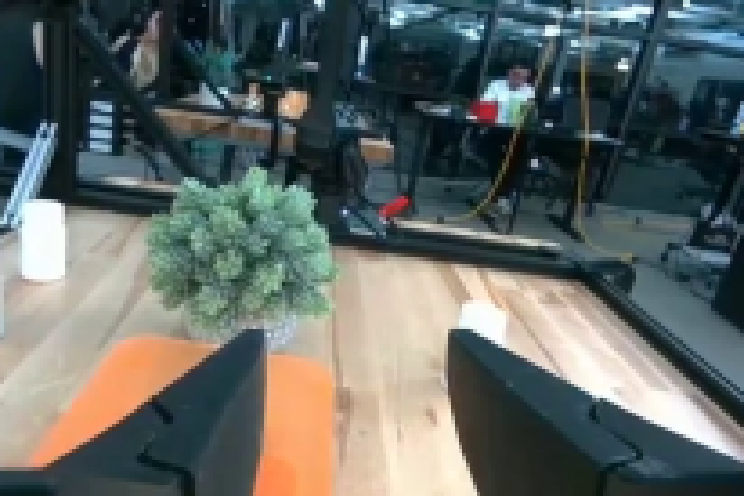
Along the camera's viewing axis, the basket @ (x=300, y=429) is 36.9 centimetres out.
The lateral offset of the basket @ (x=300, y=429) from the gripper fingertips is 2.0 centimetres left.
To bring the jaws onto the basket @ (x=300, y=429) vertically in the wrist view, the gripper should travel 17.6 centimetres down.
